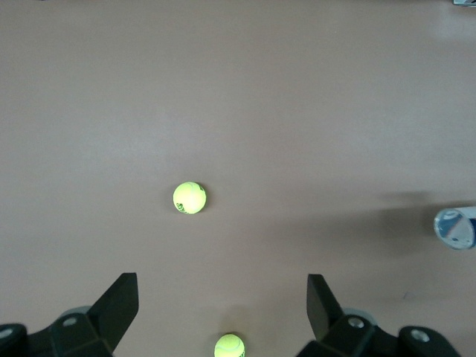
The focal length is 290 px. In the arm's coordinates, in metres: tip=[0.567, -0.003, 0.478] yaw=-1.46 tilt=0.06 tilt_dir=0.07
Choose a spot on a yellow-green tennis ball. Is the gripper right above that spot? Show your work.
Yellow-green tennis ball: at (189, 195)
Spot straight below the gripper: (235, 203)
Offset right in the image ≈ -0.094 m
Offset up in the image ≈ 0.024 m
Image right, in the arm's axes = (cos(yaw), sin(yaw)) = (cos(-1.46), sin(-1.46)) = (0.111, -0.994)
Image up, in the arm's axes = (-sin(yaw), cos(yaw)) = (0.994, 0.111)
Move = offset right · image right + offset up · image up = -0.094 · (0.111, -0.994) + 0.024 · (0.994, 0.111) = (0.013, 0.096) m
Goal = tip + move = (0.567, -0.003) + (0.013, 0.096) = (0.580, 0.093) m
Length of the move = √(0.013² + 0.096²) = 0.097 m
Lined up (within 0.02 m)? 0.097 ≥ 0.02, so no
